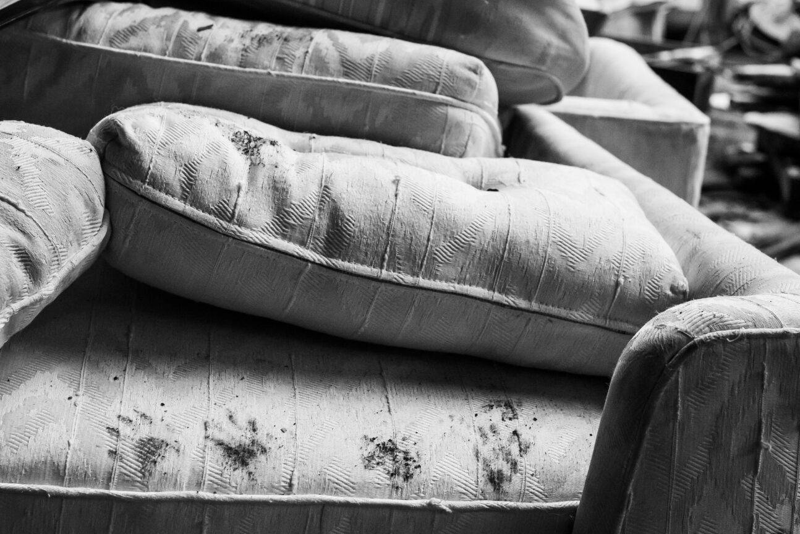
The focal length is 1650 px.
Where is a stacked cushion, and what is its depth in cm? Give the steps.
Position in the image: (386, 242)
Edge pixels: (107, 187), (682, 296)
Size in the image = sqrt((682 - 107)^2 + (296 - 187)^2) = 585 px
Physical size: about 60.3 cm
Depth = focal length * physical size / size in the image = 1650 * 60.3 / 585 = 170.1 cm
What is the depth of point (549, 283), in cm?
171.9
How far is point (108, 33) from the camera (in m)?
1.904
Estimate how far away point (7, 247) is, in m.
1.559
